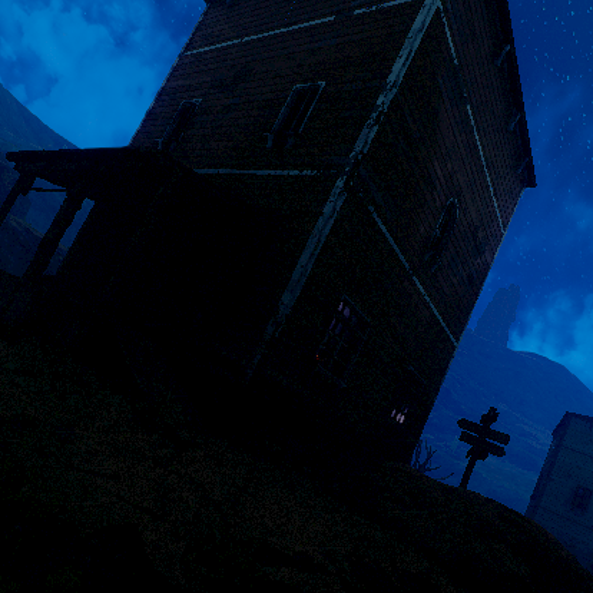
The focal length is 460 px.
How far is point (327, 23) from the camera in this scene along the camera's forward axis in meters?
10.9

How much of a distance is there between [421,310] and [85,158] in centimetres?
820

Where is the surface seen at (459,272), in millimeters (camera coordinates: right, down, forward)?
(4545, -589, 13110)

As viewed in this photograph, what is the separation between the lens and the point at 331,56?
33.7ft

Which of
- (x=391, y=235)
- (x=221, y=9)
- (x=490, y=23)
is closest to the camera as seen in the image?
(x=391, y=235)

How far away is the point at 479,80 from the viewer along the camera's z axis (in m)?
11.6

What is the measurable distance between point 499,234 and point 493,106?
401 centimetres

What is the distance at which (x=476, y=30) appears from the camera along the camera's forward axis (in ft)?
35.8

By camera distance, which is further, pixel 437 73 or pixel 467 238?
pixel 467 238

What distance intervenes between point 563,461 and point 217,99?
28.3 m

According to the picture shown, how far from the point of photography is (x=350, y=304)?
30.1 feet

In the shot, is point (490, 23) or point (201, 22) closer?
point (490, 23)

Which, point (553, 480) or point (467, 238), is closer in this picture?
point (467, 238)

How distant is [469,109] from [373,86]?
11.5 feet

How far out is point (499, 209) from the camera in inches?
568

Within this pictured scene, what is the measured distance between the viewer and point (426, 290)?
11.7 m

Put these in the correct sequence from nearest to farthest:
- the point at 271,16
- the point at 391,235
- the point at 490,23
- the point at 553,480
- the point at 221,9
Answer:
the point at 391,235
the point at 490,23
the point at 271,16
the point at 221,9
the point at 553,480

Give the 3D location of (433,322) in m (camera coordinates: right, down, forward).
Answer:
(3.69, 0.77, 12.47)

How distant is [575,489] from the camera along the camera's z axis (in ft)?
87.3

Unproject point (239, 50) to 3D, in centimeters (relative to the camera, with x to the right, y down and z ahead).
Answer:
(-146, -616, 1257)

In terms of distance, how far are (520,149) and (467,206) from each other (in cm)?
364

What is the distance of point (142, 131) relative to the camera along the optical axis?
13.6 meters

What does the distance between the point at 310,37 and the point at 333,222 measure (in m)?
5.29
